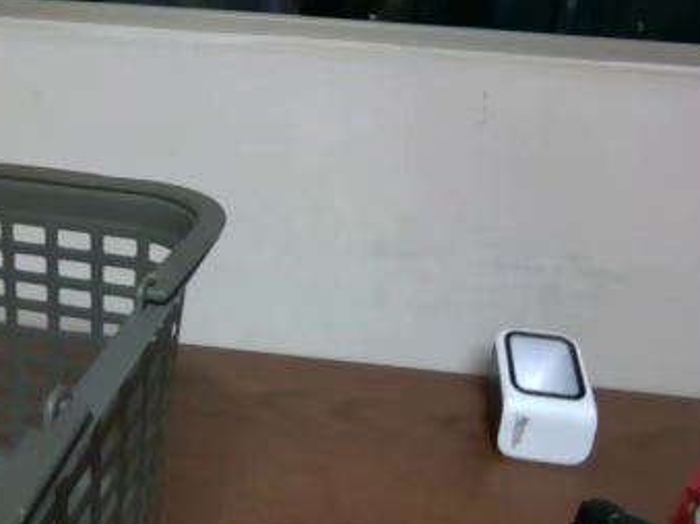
the surface at (x=331, y=302) observed depth (millimeters)	780
the surface at (x=657, y=267) depth (from camera) (millimeters)	772
the surface at (x=678, y=428) camera range (millimeters)	770
nearer to lens (the surface at (x=577, y=432) / the surface at (x=447, y=275))	surface at (x=577, y=432)
